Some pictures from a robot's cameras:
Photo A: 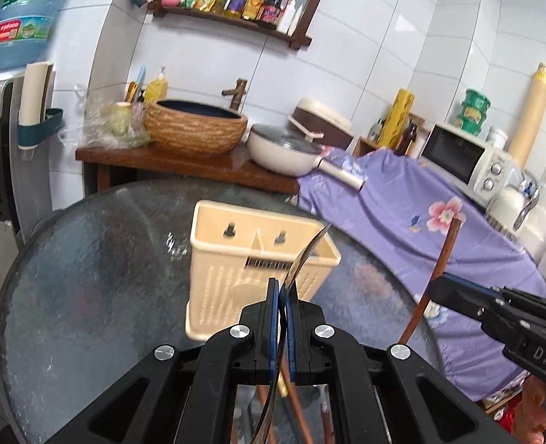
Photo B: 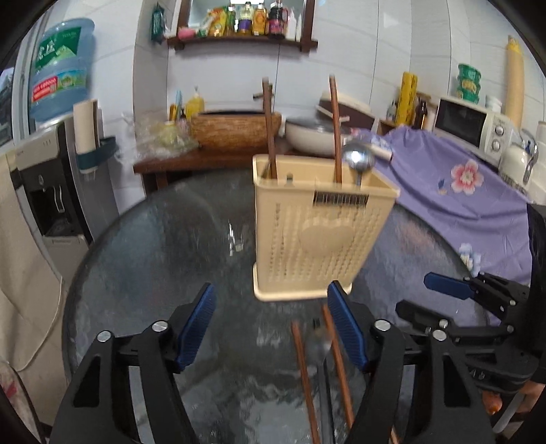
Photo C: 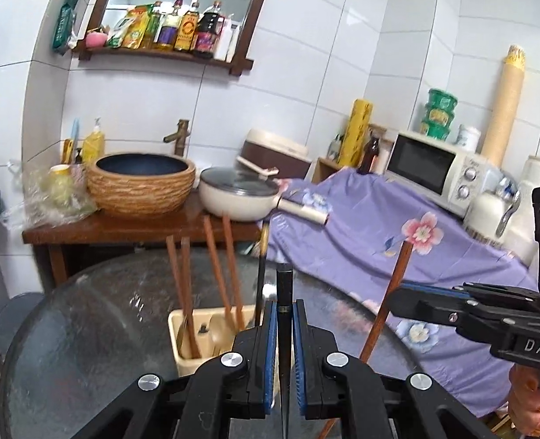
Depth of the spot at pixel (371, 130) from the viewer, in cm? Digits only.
124.3
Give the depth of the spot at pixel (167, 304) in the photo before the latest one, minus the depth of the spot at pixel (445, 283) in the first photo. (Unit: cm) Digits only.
11.3
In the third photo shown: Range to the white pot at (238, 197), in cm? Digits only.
84.0
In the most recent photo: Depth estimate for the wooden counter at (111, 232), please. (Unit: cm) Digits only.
68.2
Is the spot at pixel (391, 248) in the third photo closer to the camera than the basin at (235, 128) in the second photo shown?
nope
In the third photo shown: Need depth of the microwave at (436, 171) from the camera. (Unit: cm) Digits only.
92.4
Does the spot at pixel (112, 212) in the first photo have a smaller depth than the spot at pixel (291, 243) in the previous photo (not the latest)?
nope
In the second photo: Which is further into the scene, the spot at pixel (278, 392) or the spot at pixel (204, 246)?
spot at pixel (204, 246)
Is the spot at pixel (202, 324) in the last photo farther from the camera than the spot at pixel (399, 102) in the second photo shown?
nope
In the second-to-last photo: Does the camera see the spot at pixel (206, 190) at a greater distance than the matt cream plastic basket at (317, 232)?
yep
